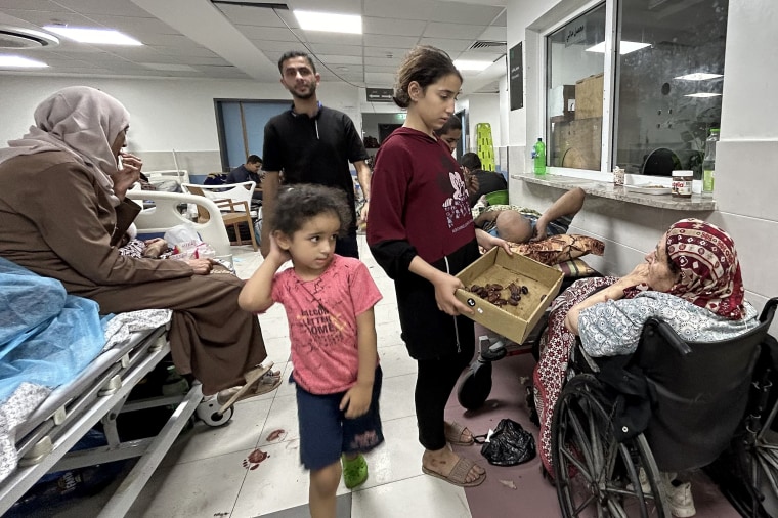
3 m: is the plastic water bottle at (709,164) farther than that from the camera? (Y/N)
N

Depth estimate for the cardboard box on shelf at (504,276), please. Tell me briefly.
It's about 1.72 m away.

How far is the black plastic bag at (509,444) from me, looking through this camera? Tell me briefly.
The black plastic bag at (509,444) sits about 1.84 m away.

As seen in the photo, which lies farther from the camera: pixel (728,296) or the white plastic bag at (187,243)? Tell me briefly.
The white plastic bag at (187,243) sits farther back.

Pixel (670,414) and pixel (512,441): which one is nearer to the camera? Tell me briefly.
Pixel (670,414) is closer.

